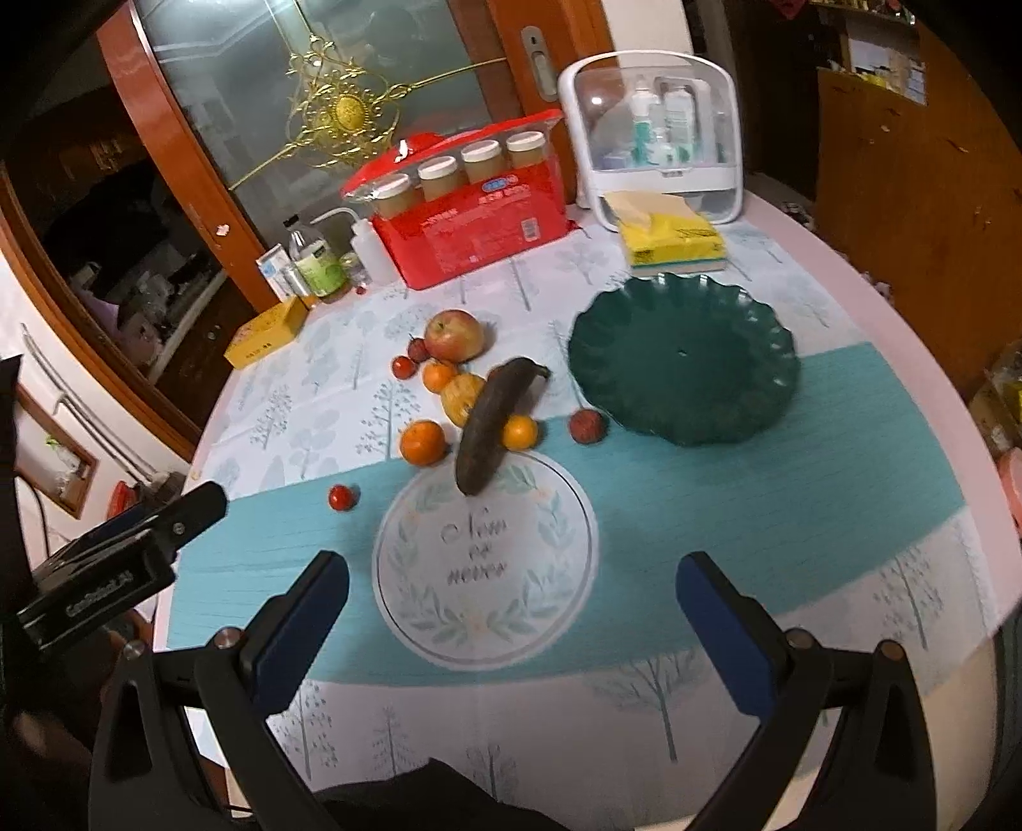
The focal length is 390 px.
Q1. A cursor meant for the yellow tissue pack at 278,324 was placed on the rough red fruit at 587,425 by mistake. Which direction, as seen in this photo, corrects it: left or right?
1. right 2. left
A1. 2

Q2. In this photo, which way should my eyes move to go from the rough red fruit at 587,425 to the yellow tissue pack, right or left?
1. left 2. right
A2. 1

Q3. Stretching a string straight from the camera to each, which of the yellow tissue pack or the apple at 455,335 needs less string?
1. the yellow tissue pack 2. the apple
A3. 2

